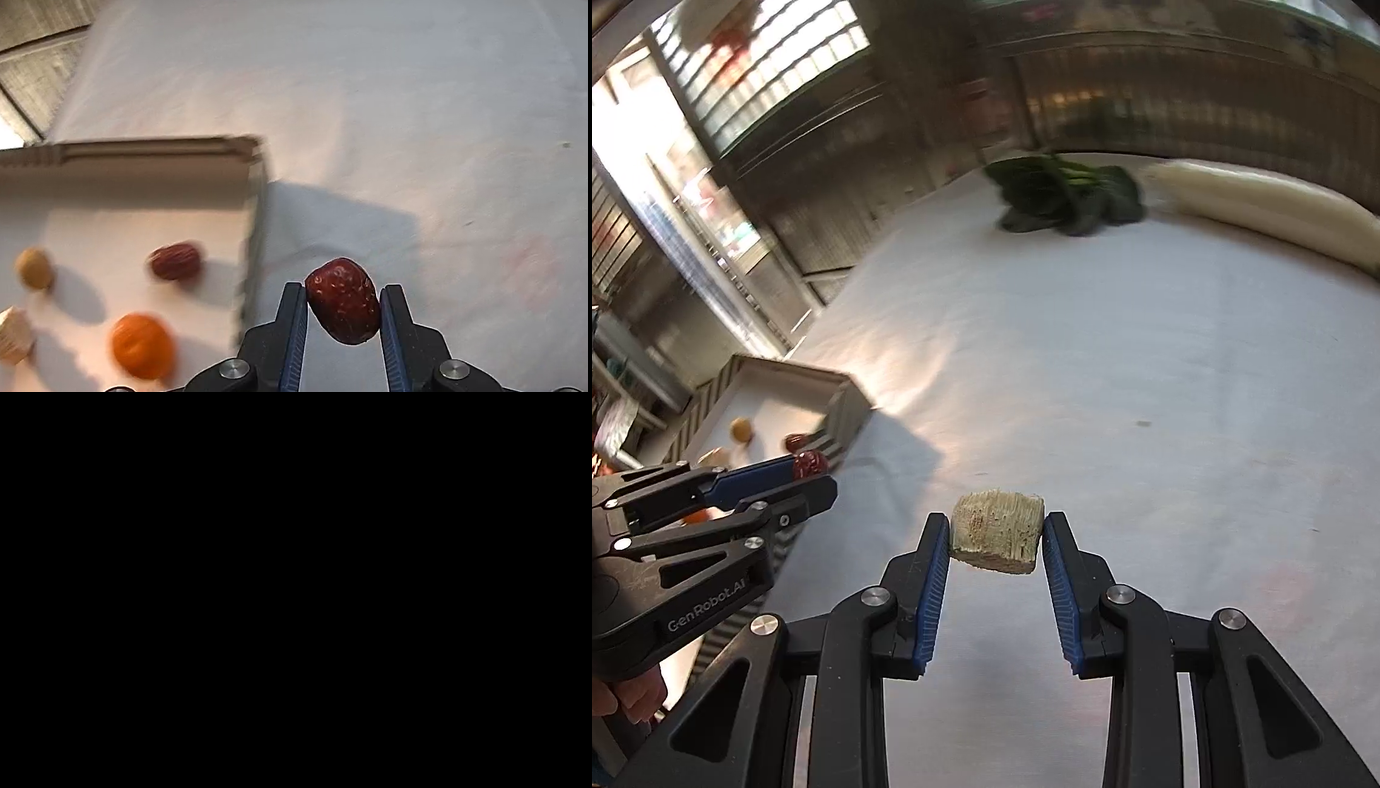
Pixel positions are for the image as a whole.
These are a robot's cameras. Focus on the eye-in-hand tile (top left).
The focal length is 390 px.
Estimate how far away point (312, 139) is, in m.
0.222
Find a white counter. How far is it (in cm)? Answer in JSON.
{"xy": [441, 96], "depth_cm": 23.8}
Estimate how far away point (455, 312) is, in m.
0.177
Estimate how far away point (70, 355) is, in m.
0.159
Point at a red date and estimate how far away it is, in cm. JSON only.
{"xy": [344, 310], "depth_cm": 11.3}
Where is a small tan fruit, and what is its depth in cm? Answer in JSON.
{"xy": [33, 268], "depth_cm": 16.2}
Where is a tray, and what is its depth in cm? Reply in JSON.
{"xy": [254, 197], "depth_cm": 16.5}
